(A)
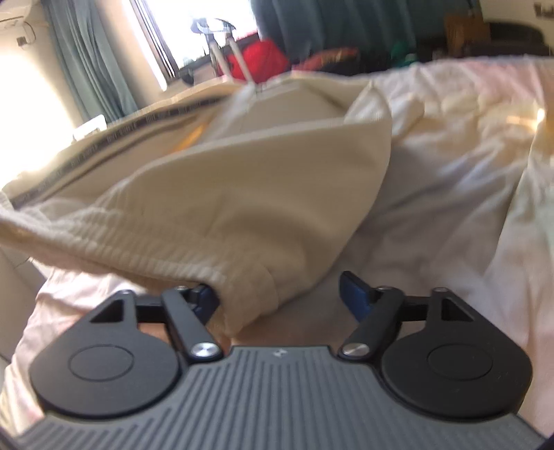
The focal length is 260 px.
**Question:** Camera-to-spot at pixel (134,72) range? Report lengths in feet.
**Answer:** 4.7 ft

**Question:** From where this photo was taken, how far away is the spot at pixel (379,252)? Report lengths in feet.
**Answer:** 0.6 ft

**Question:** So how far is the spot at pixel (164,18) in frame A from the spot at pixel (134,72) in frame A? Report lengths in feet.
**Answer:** 1.5 ft

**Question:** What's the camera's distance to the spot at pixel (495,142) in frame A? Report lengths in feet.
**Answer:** 0.7 ft

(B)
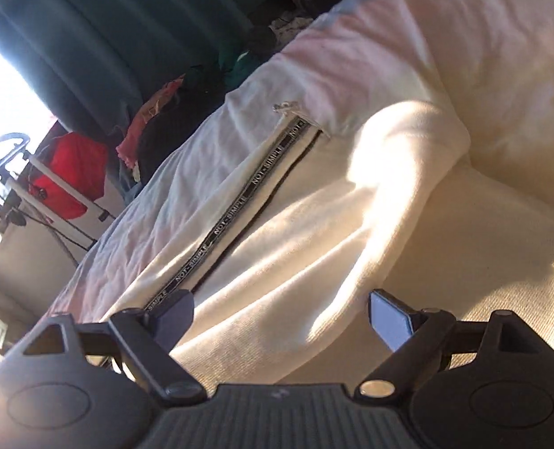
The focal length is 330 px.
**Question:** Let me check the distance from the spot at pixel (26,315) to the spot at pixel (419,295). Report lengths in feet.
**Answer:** 6.7 ft

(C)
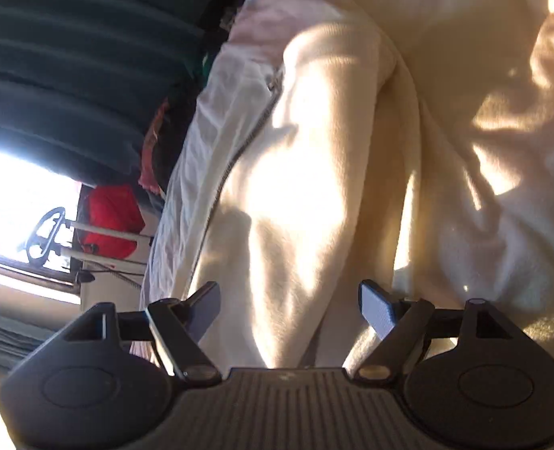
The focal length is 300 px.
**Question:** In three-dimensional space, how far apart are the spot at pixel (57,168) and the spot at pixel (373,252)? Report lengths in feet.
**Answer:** 5.1 ft

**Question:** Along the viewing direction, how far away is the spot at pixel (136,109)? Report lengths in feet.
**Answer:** 4.1 ft

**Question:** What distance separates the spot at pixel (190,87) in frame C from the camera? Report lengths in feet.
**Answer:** 3.2 ft

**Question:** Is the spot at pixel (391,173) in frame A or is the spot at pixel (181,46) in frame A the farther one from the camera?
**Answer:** The spot at pixel (181,46) in frame A

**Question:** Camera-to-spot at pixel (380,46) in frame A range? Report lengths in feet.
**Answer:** 4.1 ft

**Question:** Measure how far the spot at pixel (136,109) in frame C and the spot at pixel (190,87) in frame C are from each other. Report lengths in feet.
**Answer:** 1.5 ft

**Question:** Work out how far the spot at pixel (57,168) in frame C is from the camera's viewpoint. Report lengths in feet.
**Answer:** 3.8 ft

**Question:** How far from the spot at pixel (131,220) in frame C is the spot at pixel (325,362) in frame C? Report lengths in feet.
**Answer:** 4.0 ft

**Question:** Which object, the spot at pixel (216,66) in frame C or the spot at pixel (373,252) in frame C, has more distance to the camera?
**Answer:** The spot at pixel (216,66) in frame C

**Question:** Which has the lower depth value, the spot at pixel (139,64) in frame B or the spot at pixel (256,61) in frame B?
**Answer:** The spot at pixel (256,61) in frame B

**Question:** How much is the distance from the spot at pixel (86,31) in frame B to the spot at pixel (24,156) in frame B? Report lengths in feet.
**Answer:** 2.0 ft

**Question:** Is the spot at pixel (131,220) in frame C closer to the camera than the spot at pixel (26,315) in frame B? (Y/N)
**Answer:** Y

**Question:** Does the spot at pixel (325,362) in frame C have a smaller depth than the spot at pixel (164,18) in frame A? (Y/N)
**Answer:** Y

